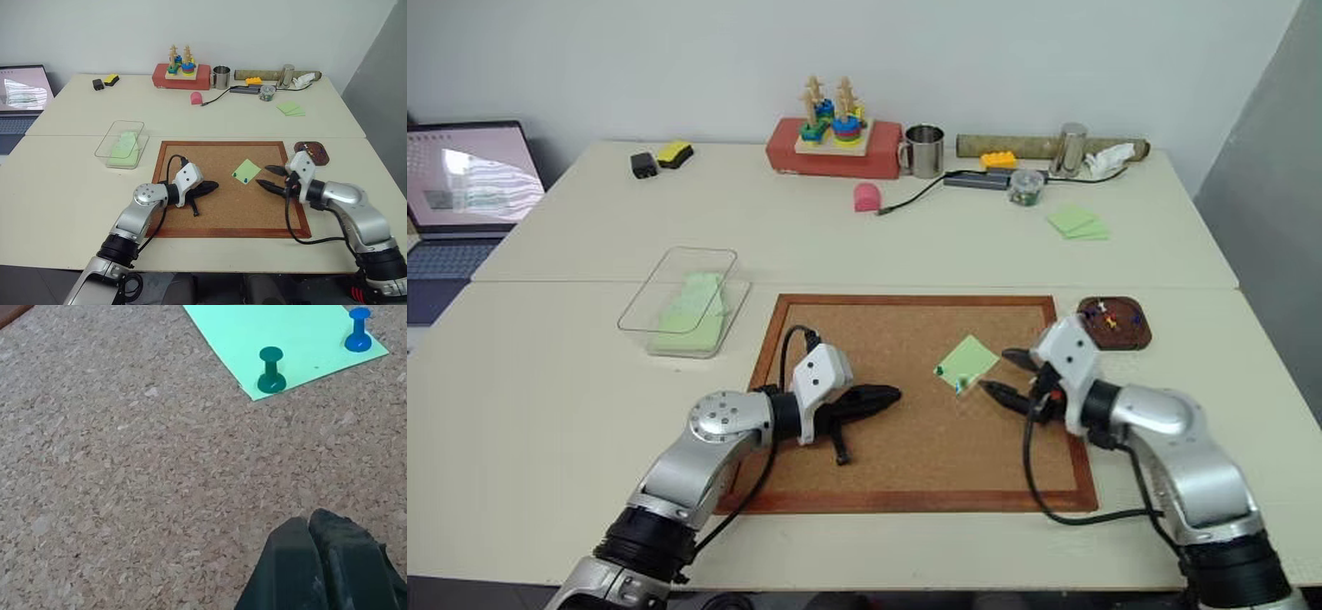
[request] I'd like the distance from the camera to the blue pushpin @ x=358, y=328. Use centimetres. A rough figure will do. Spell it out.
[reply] Fifteen centimetres.
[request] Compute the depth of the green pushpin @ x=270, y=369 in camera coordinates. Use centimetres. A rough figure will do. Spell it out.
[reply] Fourteen centimetres.
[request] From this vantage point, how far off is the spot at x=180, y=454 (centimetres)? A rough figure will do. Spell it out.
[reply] Thirteen centimetres.
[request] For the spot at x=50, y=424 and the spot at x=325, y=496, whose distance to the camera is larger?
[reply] The spot at x=50, y=424.
